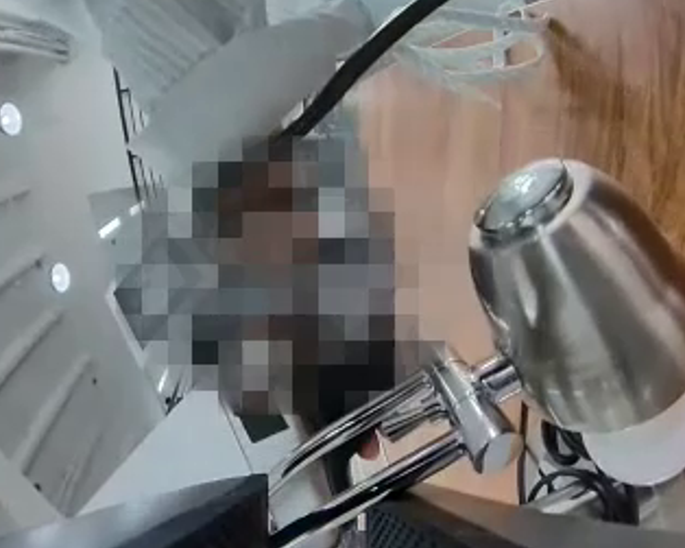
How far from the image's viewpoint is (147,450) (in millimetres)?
3841

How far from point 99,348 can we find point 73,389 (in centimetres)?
122.3

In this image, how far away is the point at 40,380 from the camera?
205.86 inches

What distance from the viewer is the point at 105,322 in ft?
22.424

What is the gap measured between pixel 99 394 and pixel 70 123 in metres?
6.600

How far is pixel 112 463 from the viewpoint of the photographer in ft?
21.312

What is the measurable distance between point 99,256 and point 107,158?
7.364 feet

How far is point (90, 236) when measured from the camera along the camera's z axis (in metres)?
6.359

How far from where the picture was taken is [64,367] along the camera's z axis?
5993mm

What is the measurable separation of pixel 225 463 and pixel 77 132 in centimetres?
720.4

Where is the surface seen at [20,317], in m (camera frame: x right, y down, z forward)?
(-6.697, 0.736, 5.054)

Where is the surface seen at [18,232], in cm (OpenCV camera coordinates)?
(-687.0, -109.7, 522.8)

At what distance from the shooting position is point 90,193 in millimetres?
6109

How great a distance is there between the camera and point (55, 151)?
5.525 m

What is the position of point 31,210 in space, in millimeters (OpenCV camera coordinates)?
(-6931, -1637, 5641)

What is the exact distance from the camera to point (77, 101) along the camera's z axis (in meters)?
5.358
